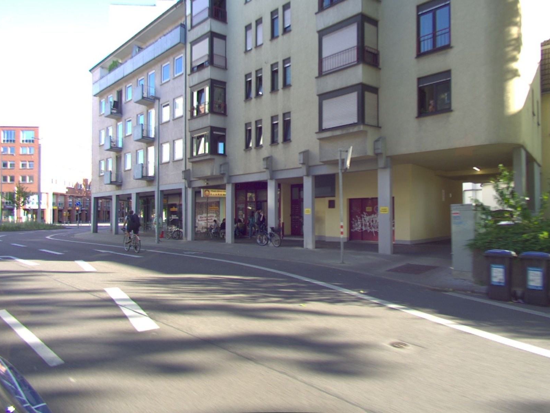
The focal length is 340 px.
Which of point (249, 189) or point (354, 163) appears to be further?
point (249, 189)

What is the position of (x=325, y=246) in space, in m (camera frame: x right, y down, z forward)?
(2.43, 1.89, 16.61)

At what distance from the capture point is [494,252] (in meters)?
6.65

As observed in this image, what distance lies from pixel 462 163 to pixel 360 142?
4.94m

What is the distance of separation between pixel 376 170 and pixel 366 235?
4272mm

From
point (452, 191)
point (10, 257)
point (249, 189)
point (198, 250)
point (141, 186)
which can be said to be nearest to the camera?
point (10, 257)

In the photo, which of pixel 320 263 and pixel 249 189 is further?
pixel 249 189

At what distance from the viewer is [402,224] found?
49.7 ft

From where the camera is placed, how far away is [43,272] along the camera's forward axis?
30.8 feet

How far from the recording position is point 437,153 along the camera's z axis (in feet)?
40.1

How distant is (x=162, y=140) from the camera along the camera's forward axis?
24.7 meters

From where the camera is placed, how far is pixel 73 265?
11088mm

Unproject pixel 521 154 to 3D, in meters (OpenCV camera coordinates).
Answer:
(8.14, -1.68, 11.14)

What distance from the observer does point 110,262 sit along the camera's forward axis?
12110 millimetres

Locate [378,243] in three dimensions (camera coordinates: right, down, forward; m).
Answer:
(4.95, 1.69, 16.22)

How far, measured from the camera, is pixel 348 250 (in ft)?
48.9

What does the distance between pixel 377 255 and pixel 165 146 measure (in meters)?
17.6

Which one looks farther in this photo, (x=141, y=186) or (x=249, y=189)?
(x=141, y=186)

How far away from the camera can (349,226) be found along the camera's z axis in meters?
17.2

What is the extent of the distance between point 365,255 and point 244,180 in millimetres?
8150

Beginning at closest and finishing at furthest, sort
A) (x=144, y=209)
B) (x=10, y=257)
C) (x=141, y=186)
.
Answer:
(x=10, y=257), (x=141, y=186), (x=144, y=209)

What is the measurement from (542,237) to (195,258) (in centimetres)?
1105

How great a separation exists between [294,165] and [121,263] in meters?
8.44
